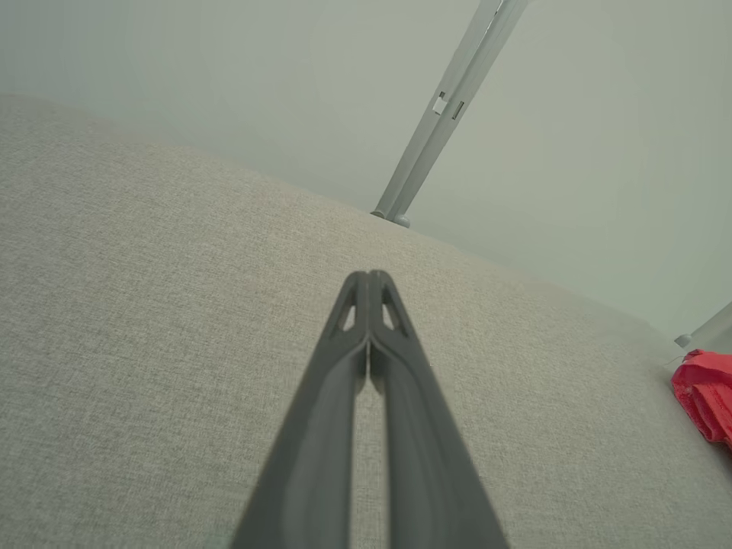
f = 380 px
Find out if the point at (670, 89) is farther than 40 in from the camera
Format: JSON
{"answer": false}
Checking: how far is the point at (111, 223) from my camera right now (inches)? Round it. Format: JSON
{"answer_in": 10}
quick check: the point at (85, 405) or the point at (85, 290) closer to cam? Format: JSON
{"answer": "point at (85, 405)"}
